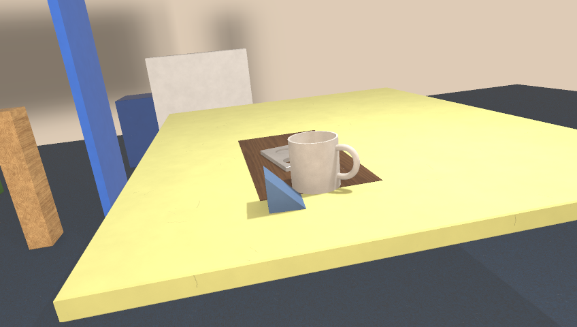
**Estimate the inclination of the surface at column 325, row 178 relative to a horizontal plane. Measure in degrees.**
90

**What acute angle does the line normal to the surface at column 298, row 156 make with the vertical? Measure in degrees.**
90

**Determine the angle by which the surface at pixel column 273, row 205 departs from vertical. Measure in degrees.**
0

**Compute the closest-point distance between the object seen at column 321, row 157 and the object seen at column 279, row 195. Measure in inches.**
0.2

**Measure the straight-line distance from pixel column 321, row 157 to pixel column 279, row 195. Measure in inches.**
3.6

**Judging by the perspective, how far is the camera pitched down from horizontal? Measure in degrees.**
18

